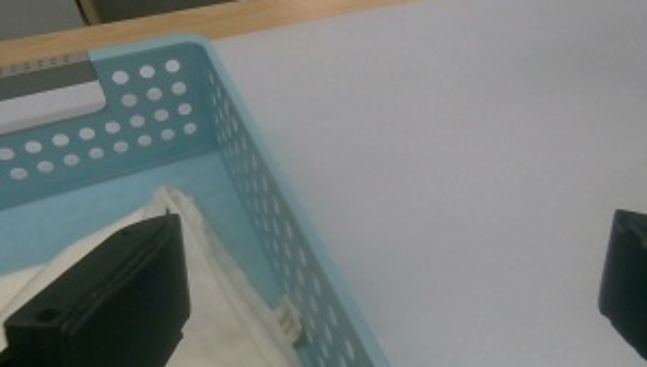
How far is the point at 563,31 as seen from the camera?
1.473 ft

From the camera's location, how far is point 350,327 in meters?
0.167

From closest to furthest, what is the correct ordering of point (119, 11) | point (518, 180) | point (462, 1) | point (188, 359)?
point (188, 359)
point (518, 180)
point (462, 1)
point (119, 11)

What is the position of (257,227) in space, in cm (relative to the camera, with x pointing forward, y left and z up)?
(27.4, 3.8, -2.6)

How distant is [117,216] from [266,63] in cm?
18.2

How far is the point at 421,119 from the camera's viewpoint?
36.2 centimetres

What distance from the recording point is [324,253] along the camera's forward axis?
0.185 m

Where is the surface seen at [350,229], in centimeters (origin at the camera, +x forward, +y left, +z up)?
(29.3, -1.7, -2.9)

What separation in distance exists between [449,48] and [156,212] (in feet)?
0.981

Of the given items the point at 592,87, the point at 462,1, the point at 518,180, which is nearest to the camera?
the point at 518,180

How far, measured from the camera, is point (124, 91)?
0.920 ft

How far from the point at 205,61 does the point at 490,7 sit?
32.8 cm

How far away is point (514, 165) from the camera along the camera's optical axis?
1.087 ft

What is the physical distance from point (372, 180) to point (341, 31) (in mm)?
182

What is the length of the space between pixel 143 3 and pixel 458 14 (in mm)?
1411

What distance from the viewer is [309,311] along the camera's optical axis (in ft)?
0.696

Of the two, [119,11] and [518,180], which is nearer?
[518,180]

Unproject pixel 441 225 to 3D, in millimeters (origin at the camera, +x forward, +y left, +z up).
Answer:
(295, -75, -27)

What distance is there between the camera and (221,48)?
414 mm

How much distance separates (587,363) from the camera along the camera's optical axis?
23.7 cm

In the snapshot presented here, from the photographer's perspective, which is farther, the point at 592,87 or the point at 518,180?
the point at 592,87

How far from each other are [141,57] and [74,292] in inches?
9.26

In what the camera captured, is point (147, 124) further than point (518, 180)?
No
